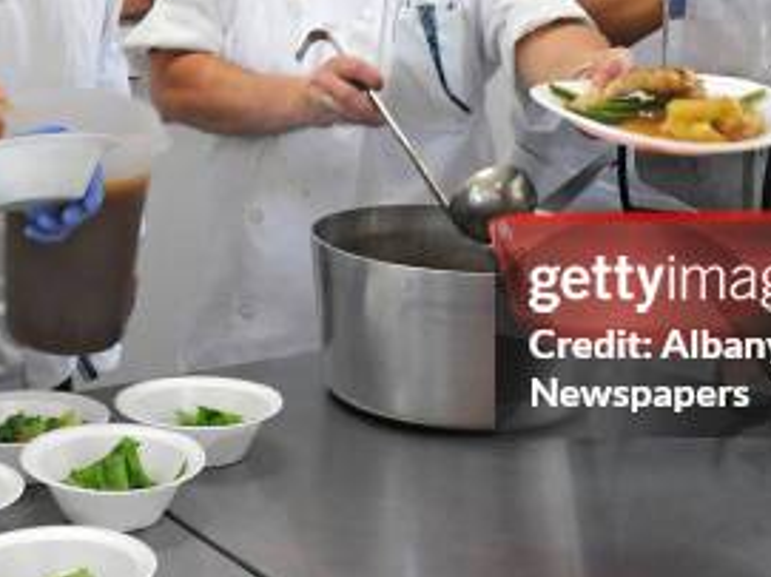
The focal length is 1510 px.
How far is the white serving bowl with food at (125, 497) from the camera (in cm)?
129.3
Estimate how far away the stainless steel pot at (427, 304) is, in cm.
142.0
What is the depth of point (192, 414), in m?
1.461
